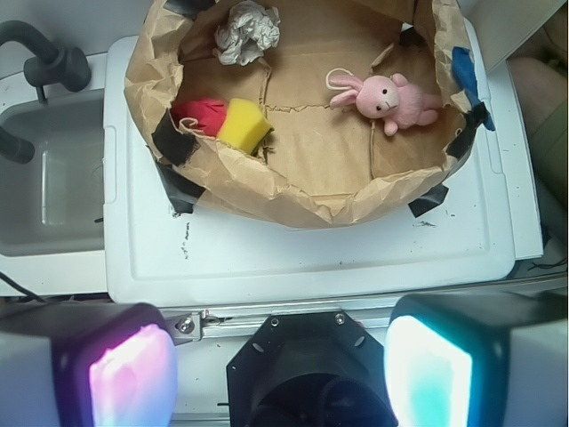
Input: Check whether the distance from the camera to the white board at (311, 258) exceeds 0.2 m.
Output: yep
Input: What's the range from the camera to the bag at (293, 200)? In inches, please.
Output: It's about 6.7 in away.
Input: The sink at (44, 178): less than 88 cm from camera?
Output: yep
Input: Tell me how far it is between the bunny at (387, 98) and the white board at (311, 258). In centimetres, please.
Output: I get 16.3 cm.
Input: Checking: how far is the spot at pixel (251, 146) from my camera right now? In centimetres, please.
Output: Maybe 26.9 cm.
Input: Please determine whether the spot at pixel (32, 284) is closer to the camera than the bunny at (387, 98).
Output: nope
